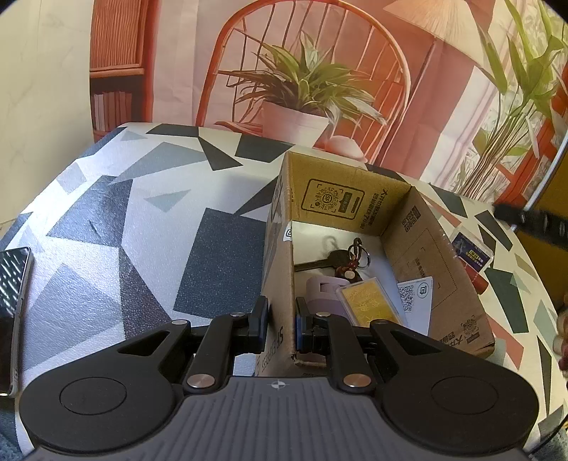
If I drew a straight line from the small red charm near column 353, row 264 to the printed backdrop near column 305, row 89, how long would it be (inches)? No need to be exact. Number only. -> 15
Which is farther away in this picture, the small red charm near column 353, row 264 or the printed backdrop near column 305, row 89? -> printed backdrop
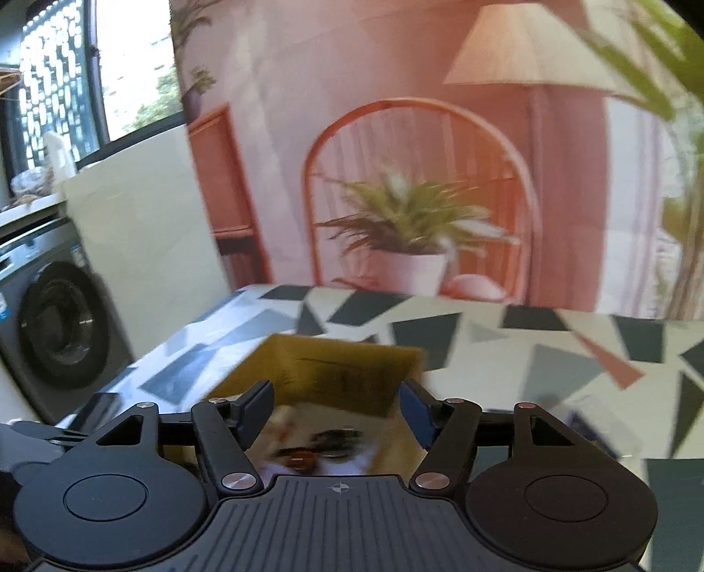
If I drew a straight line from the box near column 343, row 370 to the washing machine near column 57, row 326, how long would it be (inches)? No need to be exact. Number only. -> 51
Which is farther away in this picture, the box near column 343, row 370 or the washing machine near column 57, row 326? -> washing machine
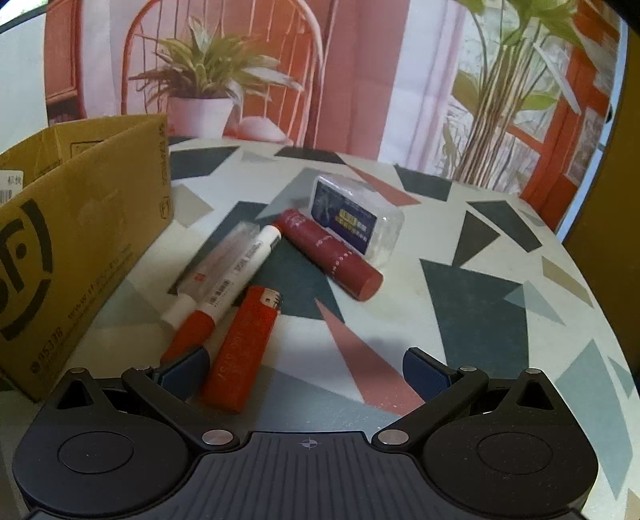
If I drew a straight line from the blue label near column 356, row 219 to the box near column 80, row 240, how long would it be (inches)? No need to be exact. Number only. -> 7
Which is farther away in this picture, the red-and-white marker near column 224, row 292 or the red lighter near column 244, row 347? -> red-and-white marker
